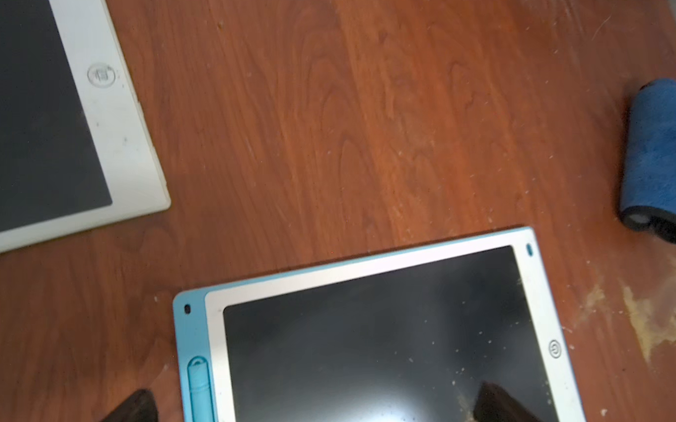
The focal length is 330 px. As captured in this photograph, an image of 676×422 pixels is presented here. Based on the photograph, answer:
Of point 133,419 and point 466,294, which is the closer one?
point 133,419

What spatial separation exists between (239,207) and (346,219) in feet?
0.235

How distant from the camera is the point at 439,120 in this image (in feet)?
0.924

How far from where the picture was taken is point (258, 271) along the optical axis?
7.73 inches

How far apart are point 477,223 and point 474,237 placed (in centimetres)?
1.4

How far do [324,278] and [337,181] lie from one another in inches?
2.50

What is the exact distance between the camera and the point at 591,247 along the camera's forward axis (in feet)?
1.053

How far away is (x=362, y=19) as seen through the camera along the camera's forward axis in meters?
0.273

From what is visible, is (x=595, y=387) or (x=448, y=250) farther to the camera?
(x=595, y=387)

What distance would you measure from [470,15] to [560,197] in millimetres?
184

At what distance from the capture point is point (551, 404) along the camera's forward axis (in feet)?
0.849

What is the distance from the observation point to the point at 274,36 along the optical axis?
23.7 centimetres

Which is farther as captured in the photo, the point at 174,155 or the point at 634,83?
the point at 634,83

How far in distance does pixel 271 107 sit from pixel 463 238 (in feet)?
0.556

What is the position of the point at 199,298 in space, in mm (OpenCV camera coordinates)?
(-76, 45, 178)

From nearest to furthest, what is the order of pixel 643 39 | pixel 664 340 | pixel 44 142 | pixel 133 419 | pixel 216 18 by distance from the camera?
pixel 133 419 < pixel 44 142 < pixel 216 18 < pixel 664 340 < pixel 643 39

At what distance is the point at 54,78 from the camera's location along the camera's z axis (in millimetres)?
173

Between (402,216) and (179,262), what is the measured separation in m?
0.152

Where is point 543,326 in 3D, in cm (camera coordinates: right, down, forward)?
(16.2, 8.6, 27.3)

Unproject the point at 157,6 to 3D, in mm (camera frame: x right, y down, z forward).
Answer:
(-116, -123, 206)

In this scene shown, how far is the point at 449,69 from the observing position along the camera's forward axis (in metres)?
0.300

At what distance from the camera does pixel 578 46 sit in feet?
1.280

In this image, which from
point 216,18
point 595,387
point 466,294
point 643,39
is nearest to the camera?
point 216,18
